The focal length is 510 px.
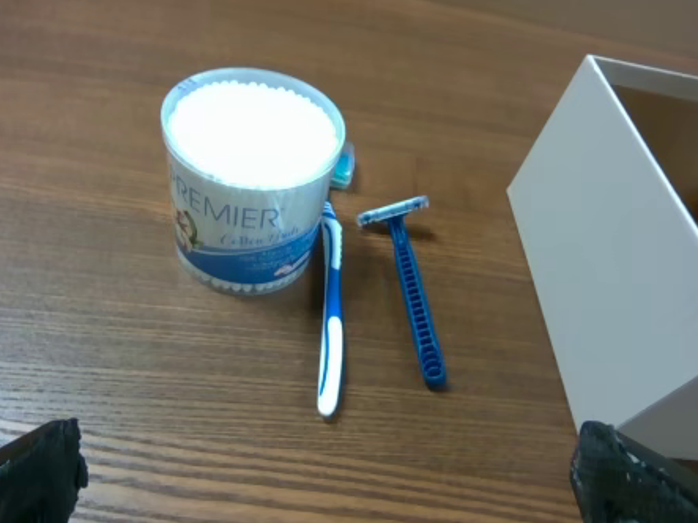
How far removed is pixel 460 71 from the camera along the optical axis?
1.519ft

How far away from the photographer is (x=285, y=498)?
0.658 ft

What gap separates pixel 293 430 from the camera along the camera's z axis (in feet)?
0.718

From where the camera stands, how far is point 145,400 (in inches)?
8.38

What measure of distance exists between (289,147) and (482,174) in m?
0.193

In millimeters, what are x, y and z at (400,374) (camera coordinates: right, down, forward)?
(25, 55, 248)

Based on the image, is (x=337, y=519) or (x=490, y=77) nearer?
(x=337, y=519)

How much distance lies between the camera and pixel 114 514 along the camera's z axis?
0.183m

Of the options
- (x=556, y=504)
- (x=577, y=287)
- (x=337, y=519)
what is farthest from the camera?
(x=577, y=287)

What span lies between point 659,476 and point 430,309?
20.6cm

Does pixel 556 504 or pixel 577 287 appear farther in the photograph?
pixel 577 287

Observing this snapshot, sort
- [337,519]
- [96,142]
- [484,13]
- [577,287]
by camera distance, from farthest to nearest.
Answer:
[484,13]
[96,142]
[577,287]
[337,519]

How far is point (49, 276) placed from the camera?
24.2 centimetres

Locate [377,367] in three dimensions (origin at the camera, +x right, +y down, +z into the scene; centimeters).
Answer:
(1.3, 5.1, 24.8)

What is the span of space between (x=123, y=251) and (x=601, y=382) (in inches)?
9.47

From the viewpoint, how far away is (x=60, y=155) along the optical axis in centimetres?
29.6

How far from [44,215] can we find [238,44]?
0.744 feet

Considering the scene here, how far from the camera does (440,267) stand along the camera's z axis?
0.301m

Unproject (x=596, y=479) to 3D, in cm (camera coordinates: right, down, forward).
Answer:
(4.2, 3.7, 8.8)

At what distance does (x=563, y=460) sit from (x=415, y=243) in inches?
5.46

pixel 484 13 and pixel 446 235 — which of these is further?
pixel 484 13

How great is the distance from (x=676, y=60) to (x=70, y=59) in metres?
0.620

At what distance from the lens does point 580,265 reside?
0.862 ft
